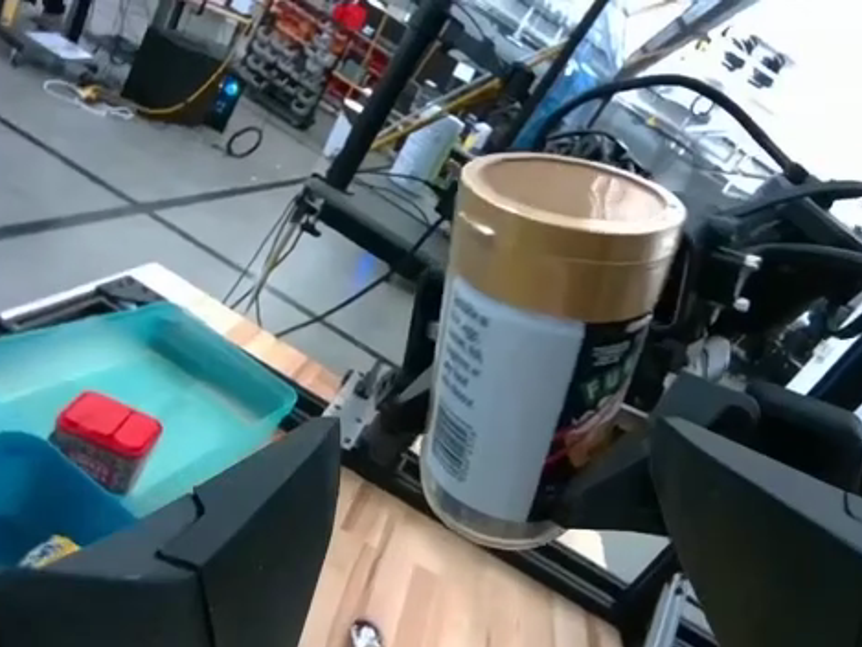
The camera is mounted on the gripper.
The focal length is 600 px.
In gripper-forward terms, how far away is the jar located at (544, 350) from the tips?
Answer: 4.5 centimeters along the approach axis.
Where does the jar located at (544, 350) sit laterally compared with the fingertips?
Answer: It comes to 1.4 centimeters to the right.
